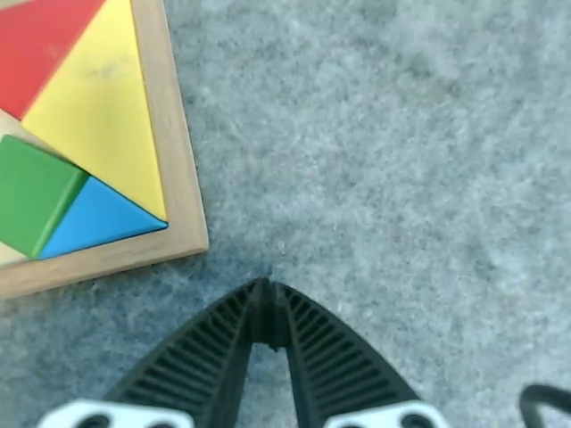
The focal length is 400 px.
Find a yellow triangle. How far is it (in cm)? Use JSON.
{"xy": [90, 111], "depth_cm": 14.2}
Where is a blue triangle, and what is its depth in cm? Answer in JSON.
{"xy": [102, 218], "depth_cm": 13.6}
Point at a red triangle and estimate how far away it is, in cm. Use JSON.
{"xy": [40, 30], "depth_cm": 15.0}
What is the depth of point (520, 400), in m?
0.120
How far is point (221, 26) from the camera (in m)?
0.150
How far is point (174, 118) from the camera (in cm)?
13.9
